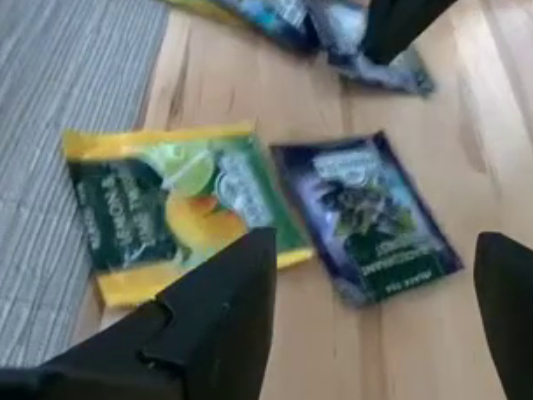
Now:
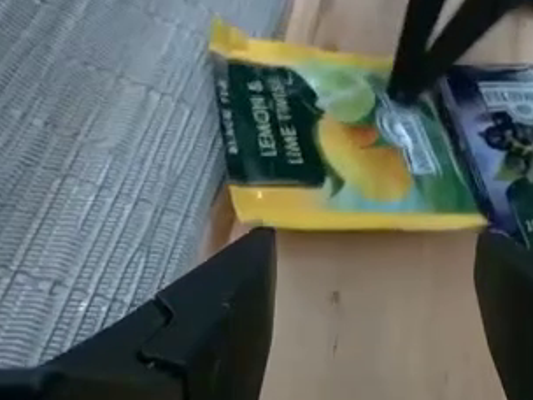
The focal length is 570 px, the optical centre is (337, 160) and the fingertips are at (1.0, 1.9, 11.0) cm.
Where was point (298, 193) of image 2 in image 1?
[154, 269]
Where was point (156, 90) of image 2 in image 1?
[26, 205]
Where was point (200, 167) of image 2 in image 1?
[70, 266]
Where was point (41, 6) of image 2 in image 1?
out of view
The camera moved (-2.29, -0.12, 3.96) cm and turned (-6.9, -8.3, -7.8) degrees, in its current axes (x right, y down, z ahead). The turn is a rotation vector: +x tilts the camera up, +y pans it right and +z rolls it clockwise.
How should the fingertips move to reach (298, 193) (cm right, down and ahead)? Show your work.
In image 1: (154, 269)
Lens distortion: small
With the camera's turn undone = (154, 269) rotated by (6.9, 8.3, 7.8) degrees = (235, 178)
Shift in x = 235 - 298 = -63 px
Pixels from centre = 235 - 337 = -102 px
Depth = (focal length * move right - pixels from centre * move ahead) / shift = (570 * (-2.29) - (-102) * 3.96) / (-63) = (-1305.3 - (-403.92)) / (-63) = -901.38 / (-63) = 14.3 cm
Right of the camera = (x - centre x) * depth / focal length = (298 - 337) * 14.3 / 570 = -1.0 cm
Down from the camera = (y - centre y) * depth / focal length = (193 - 160) * 14.3 / 570 = 0.8 cm
Offset = (right, down, depth) - fingertips = (-1.0, 0.8, 14.3) - (1.0, 1.9, 11.0) = (-2.0, -1.1, 3.3) cm
Is that point where the fingertips would close? no
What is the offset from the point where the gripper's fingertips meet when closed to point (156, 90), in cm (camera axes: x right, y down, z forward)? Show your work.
In image 1: (26, 205)
Lens distortion: small, but there's too little parallax to triangulate reliably
Depth by eye ~ 15.0 cm
Right of the camera = (x - centre x) * depth / focal length = (156 - 337) * 15.0 / 570 = -4.8 cm
Down from the camera = (y - centre y) * depth / focal length = (90 - 160) * 15.0 / 570 = -1.8 cm
Offset = (right, down, depth) - fingertips = (-4.8, -1.8, 15.0) - (1.0, 1.9, 11.0) = (-5.8, -3.7, 4.0) cm
Is that point where the fingertips would close? no
